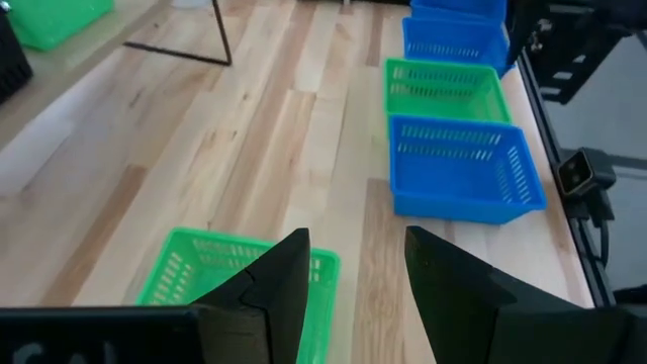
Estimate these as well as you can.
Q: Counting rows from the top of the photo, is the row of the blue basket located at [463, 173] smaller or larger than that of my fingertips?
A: smaller
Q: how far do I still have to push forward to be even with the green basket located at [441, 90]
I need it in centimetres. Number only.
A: 41.1
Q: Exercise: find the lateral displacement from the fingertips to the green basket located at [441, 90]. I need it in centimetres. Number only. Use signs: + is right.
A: 16.0
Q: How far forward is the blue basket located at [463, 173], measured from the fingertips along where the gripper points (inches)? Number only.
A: 11.7
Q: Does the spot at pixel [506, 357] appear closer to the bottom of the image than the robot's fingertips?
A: yes
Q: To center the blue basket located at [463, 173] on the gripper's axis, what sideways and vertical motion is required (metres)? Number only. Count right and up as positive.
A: 0.162, -0.071
